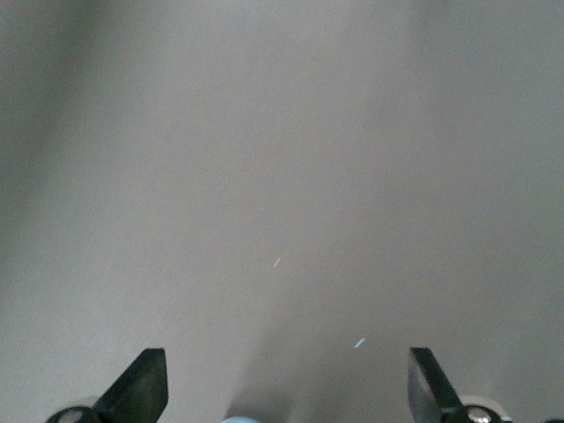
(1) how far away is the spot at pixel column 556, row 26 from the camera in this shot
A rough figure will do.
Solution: Close to 21 in.
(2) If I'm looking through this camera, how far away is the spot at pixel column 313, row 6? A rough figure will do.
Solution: The depth is 20 in.
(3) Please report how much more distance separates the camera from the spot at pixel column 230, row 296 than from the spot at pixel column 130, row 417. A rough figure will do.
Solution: The gap is 16 in.
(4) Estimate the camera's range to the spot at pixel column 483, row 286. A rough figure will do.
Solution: Roughly 22 in.
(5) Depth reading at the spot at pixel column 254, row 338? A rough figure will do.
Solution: Its depth is about 21 in.
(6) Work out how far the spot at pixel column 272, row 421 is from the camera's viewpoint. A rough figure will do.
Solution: The spot at pixel column 272, row 421 sits about 22 in away.
